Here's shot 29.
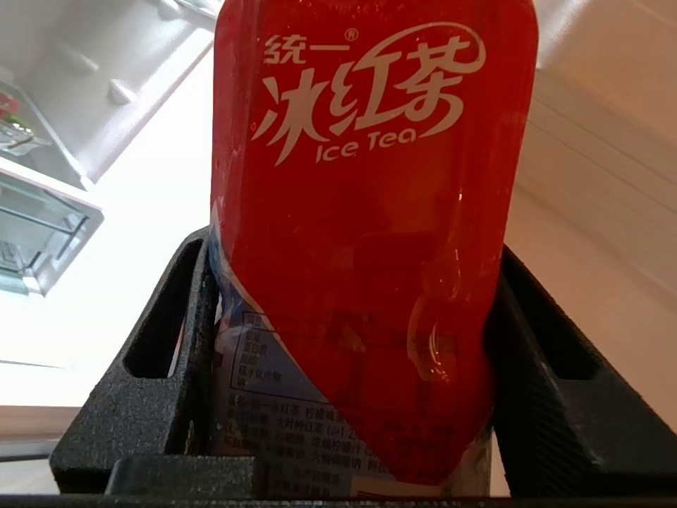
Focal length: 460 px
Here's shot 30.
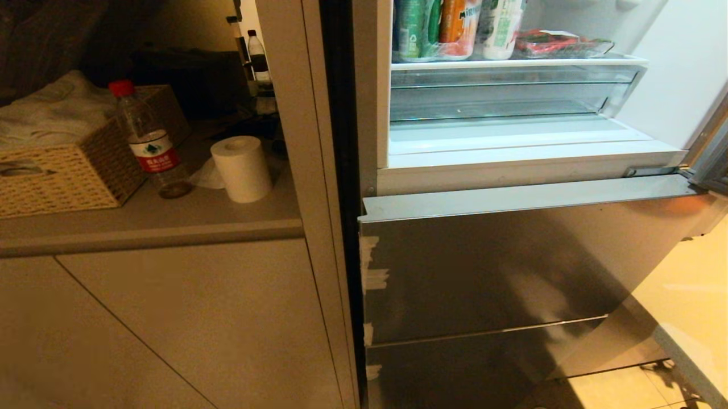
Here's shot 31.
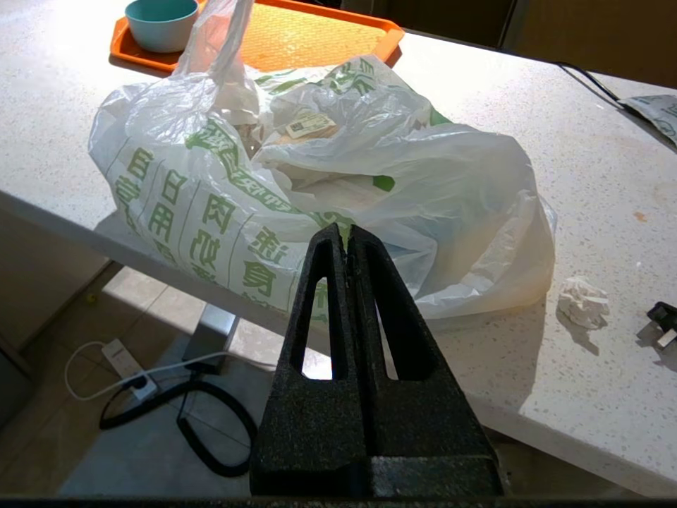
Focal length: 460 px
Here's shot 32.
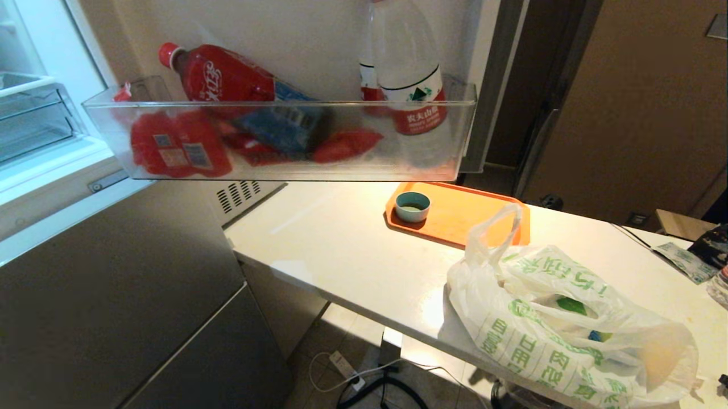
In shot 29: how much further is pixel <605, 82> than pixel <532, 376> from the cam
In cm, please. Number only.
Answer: 6.7
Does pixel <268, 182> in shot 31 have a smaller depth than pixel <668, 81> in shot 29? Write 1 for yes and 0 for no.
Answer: 0
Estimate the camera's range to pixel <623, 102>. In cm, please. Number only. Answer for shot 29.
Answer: 14.4
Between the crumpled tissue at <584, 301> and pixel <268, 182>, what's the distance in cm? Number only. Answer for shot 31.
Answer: 27.7
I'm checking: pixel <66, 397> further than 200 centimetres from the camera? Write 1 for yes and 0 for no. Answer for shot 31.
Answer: 0
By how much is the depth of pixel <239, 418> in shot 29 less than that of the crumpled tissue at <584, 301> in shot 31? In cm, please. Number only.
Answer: 31.4
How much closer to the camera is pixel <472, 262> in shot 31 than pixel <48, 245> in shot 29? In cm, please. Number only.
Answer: 5.6
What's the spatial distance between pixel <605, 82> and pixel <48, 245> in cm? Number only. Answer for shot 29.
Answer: 41.9
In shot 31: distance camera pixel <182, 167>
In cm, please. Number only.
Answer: 33.4
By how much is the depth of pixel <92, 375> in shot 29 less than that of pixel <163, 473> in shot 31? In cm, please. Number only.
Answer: 69.7
